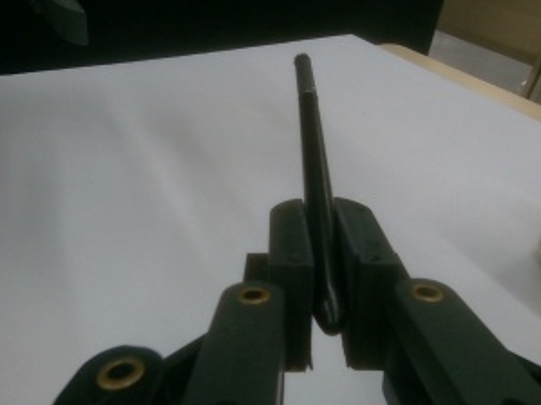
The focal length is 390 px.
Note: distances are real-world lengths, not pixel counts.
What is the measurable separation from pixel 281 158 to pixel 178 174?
0.086 m

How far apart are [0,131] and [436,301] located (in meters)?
0.404

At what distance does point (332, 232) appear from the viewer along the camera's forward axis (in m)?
0.092

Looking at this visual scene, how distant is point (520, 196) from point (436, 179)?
0.206 ft

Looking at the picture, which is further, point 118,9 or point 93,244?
point 118,9

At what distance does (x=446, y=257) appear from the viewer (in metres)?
0.245

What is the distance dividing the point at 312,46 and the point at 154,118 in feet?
0.956

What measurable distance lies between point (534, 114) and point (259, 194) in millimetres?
375

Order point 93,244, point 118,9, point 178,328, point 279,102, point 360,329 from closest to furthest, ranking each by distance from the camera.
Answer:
1. point 360,329
2. point 178,328
3. point 93,244
4. point 279,102
5. point 118,9

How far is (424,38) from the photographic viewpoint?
1.286 metres

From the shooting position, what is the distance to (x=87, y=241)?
252 mm

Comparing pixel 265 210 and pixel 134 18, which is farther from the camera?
pixel 134 18

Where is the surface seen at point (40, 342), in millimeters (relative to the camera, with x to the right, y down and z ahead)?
(-113, 69, 196)

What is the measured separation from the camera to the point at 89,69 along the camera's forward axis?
0.474m

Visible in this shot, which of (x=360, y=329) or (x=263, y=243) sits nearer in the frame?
(x=360, y=329)

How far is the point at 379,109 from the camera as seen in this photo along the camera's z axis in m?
0.413

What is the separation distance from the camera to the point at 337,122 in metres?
0.389

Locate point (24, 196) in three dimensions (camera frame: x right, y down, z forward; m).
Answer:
(-0.177, -0.005, 0.286)

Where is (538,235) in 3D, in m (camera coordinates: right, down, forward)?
(0.184, 0.023, 0.263)

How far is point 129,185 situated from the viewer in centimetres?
29.9

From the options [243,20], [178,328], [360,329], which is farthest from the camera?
[243,20]

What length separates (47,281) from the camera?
227 mm

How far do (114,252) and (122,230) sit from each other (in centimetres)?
2.0
